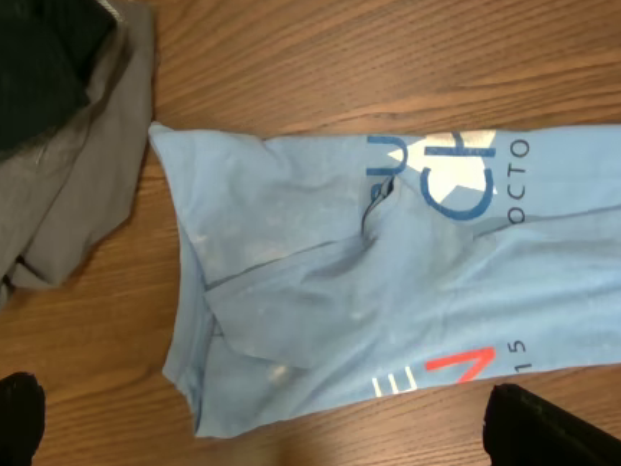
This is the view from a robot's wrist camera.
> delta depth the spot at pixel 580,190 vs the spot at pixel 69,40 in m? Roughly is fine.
about 0.13 m
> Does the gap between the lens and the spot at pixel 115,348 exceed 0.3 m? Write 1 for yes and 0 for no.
1
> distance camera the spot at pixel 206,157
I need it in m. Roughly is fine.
about 0.37 m
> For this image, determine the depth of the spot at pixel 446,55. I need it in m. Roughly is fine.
about 0.38 m
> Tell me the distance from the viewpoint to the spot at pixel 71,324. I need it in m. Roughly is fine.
about 0.38 m
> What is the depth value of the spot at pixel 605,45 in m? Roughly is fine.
about 0.38 m
